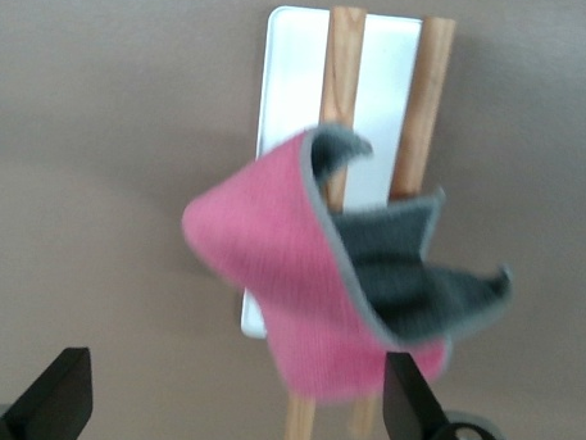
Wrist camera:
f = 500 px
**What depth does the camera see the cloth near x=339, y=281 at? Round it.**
19 cm

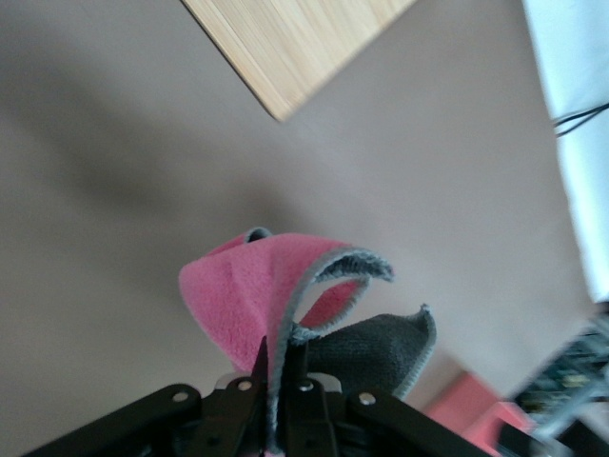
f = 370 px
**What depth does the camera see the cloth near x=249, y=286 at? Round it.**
18 cm

